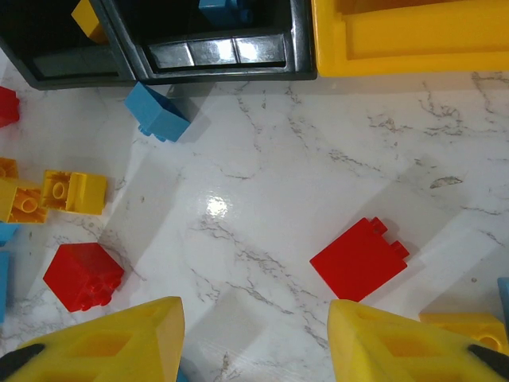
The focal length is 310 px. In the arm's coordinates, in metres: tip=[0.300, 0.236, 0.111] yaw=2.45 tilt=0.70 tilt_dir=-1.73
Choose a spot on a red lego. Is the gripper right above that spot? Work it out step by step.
Red lego: pixel (359, 262)
Spot straight below the gripper: (322, 279)
Error right in the image ≈ 0.022 m
Error up in the image ≈ 0.011 m
Image right, in the arm's axes = (cos(yaw), sin(yaw)) = (cos(2.45), sin(2.45)) = (-0.770, 0.638)
Image up, in the arm's axes = (-sin(yaw), cos(yaw)) = (-0.638, -0.770)
Move = error right × image right + error up × image up = 0.022 × (-0.770, 0.638) + 0.011 × (-0.638, -0.770) = (-0.024, 0.006) m
Goal = tip + move = (0.300, 0.236) + (-0.024, 0.006) = (0.276, 0.242) m
Distance to move = √((-0.024)² + 0.006²) = 0.025 m
Lined up (within 0.02 m)? 0.025 ≥ 0.02, so no
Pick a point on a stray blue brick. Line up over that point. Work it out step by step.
Stray blue brick: pixel (157, 115)
Spot straight below the gripper: (322, 279)
Error right in the image ≈ -0.097 m
Error up in the image ≈ 0.101 m
Image right, in the arm's axes = (cos(yaw), sin(yaw)) = (cos(2.45), sin(2.45)) = (-0.770, 0.638)
Image up, in the arm's axes = (-sin(yaw), cos(yaw)) = (-0.638, -0.770)
Move = error right × image right + error up × image up = -0.097 × (-0.770, 0.638) + 0.101 × (-0.638, -0.770) = (0.010, -0.140) m
Goal = tip + move = (0.300, 0.236) + (0.010, -0.140) = (0.310, 0.096) m
Distance to move = √(0.010² + (-0.140)²) = 0.140 m
Lined up to begin with (within 0.02 m)? 0.140 ≥ 0.02, so no
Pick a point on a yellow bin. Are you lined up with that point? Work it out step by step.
Yellow bin: pixel (364, 37)
Spot straight below the gripper: (322, 279)
Error right in the image ≈ 0.032 m
Error up in the image ≈ 0.115 m
Image right, in the arm's axes = (cos(yaw), sin(yaw)) = (cos(2.45), sin(2.45)) = (-0.770, 0.638)
Image up, in the arm's axes = (-sin(yaw), cos(yaw)) = (-0.638, -0.770)
Move = error right × image right + error up × image up = 0.032 × (-0.770, 0.638) + 0.115 × (-0.638, -0.770) = (-0.098, -0.068) m
Goal = tip + move = (0.300, 0.236) + (-0.098, -0.068) = (0.202, 0.168) m
Distance to move = √((-0.098)² + (-0.068)²) = 0.119 m
Lined up (within 0.02 m)? 0.119 ≥ 0.02, so no
